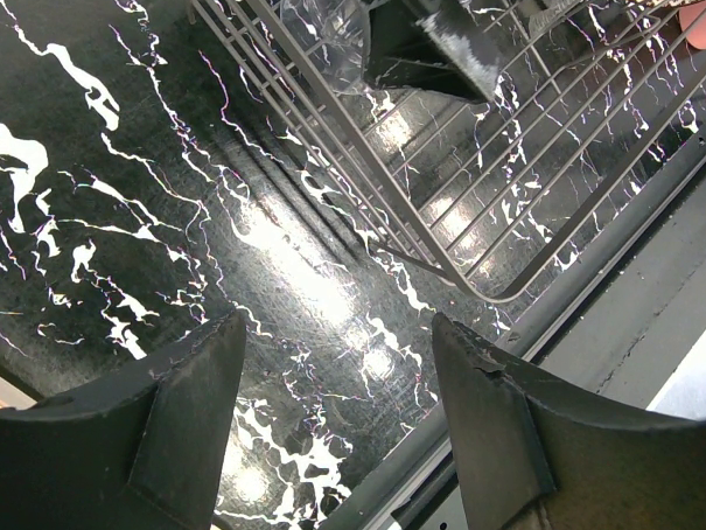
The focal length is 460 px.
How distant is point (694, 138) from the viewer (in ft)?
1.474

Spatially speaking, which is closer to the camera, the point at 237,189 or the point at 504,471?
the point at 504,471

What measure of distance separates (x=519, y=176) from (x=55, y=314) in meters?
0.330

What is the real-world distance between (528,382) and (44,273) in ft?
0.825

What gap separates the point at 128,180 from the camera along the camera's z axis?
25.6 cm

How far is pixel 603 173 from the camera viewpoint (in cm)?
40.1

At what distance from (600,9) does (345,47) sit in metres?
0.251

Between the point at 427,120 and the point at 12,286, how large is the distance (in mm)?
278

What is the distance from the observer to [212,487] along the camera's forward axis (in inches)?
4.50

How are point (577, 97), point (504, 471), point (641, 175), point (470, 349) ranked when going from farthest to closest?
point (641, 175) → point (577, 97) → point (470, 349) → point (504, 471)

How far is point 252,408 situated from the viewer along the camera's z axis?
0.285m

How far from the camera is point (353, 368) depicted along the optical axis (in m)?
0.311

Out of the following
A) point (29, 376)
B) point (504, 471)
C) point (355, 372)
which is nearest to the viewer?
point (504, 471)

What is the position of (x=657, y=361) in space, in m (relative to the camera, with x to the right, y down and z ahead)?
(0.284, 0.090, 0.424)

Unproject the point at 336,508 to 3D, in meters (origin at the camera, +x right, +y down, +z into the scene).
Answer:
(-0.011, 0.166, 0.309)

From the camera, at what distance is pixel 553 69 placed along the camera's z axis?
37.7 cm

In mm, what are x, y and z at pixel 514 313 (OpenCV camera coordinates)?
(128, 39, 363)

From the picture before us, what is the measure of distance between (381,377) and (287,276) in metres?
0.098

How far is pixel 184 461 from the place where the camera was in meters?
0.093

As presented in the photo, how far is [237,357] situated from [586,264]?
355 millimetres

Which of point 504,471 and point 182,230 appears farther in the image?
point 182,230

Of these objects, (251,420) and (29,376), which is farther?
(251,420)

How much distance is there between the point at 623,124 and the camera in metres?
0.410
